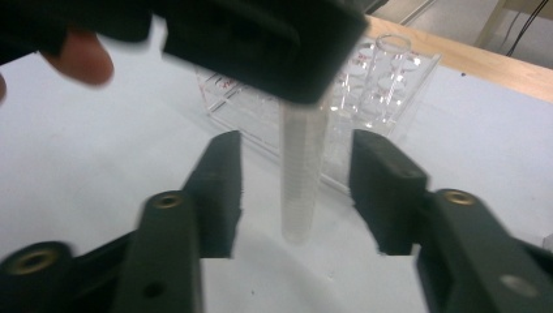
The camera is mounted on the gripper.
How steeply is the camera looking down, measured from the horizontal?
~51°
